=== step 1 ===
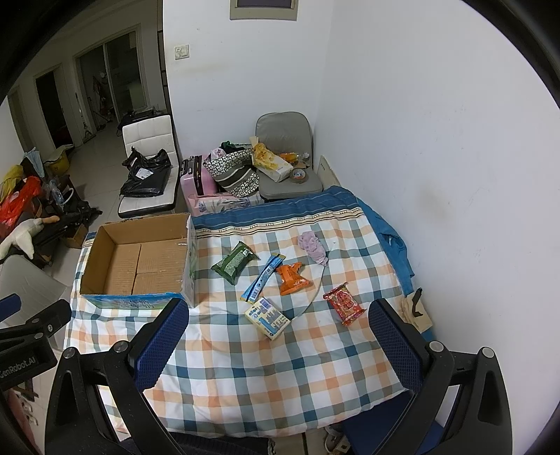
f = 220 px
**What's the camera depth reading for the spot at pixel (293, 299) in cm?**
55.9 cm

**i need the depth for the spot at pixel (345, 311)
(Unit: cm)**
53.7 cm

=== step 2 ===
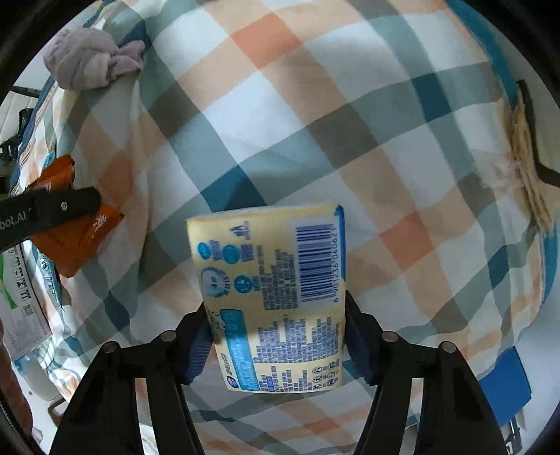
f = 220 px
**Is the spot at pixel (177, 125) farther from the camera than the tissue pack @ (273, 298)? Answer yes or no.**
yes

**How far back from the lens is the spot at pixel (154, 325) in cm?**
15.6 cm

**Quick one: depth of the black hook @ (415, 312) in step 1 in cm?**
53.5 cm

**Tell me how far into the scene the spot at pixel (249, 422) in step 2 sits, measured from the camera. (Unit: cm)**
16.8 cm

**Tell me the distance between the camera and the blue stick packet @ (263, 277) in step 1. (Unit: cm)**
57.3 cm

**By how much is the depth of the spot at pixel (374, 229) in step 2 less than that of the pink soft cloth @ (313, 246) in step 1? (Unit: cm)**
50.0 cm

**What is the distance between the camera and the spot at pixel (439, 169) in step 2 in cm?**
11.2 cm

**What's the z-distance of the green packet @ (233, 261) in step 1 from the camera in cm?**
58.2 cm

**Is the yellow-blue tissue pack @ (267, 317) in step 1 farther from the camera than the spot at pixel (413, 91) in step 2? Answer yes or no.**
yes

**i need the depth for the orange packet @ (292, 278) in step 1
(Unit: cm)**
54.8 cm

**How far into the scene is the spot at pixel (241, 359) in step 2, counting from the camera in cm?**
9.4 cm

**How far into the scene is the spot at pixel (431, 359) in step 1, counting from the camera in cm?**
6.0 cm

